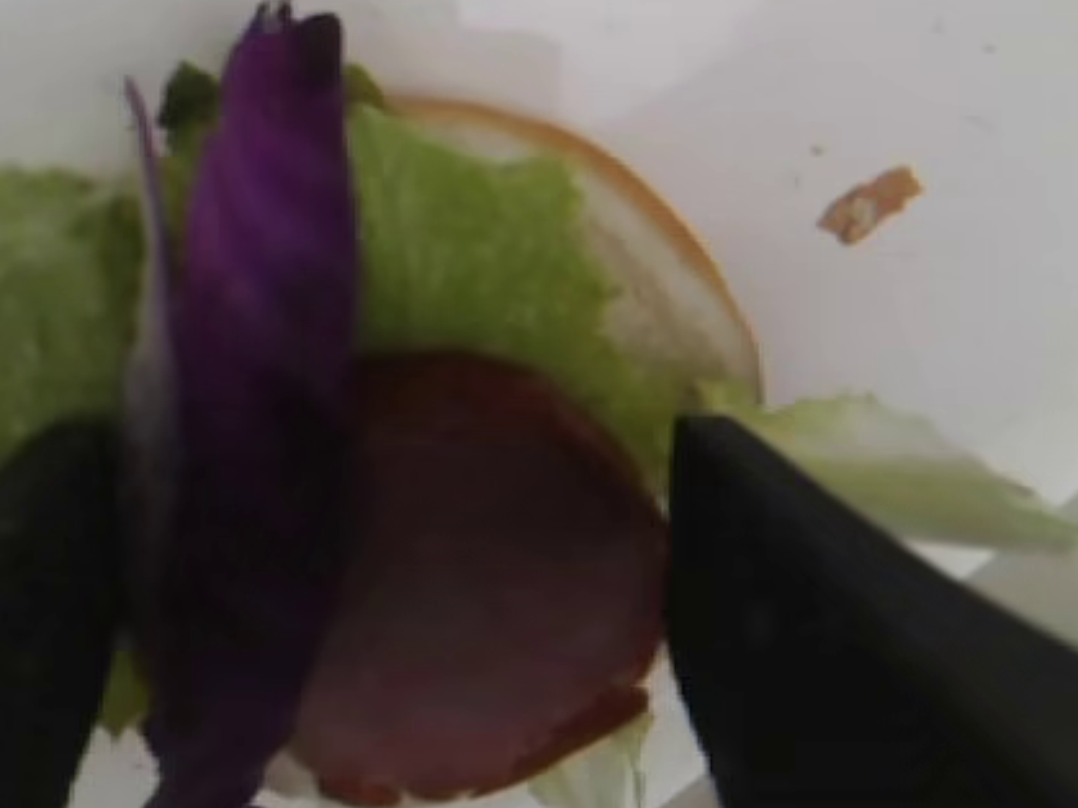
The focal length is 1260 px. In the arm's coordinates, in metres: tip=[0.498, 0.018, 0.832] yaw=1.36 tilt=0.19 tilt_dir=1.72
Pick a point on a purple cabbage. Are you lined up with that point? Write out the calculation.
Purple cabbage: pixel (248, 564)
Spot straight below the gripper: (383, 478)
Gap right in the image: about -0.014 m
Gap up in the image: about -0.002 m
Image right, in the arm's axes = (cos(yaw), sin(yaw)) = (cos(1.36), sin(1.36)) = (0.209, 0.978)
Image up, in the arm's axes = (-sin(yaw), cos(yaw)) = (-0.978, 0.209)
Move = gap right * image right + gap up * image up = -0.014 * (0.209, 0.978) + (-0.002) * (-0.978, 0.209) = (-0.001, -0.014) m
New position = tip + move = (0.498, 0.018) + (-0.001, -0.014) = (0.497, 0.004) m
Distance to move = sqrt((-0.001)^2 + (-0.014)^2) = 0.014 m
Lined up (within 0.02 m)? 0.014 < 0.02, so yes
